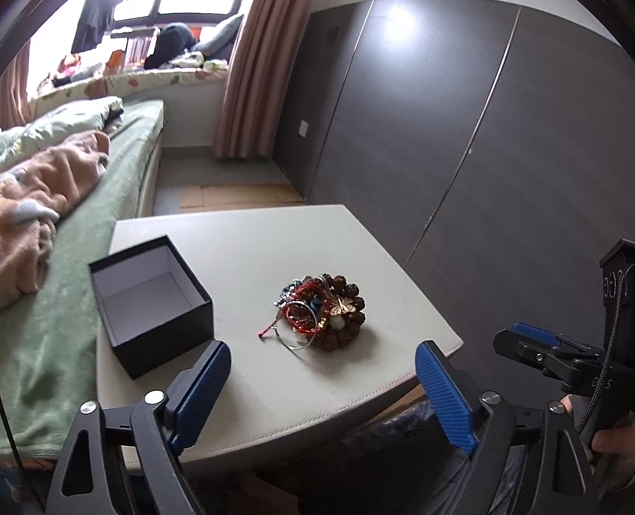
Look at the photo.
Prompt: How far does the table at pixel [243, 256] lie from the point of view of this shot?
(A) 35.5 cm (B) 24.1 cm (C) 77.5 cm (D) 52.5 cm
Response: A

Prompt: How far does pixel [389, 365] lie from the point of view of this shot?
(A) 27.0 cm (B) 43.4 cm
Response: A

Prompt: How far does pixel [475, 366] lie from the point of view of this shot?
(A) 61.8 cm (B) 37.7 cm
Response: A

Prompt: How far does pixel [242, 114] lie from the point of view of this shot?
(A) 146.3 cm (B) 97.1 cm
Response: A

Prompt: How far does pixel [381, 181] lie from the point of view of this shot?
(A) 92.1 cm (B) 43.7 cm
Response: A

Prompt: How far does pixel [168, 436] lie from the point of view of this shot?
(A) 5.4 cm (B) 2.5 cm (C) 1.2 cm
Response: A

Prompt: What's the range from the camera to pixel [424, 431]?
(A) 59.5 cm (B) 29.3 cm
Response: A

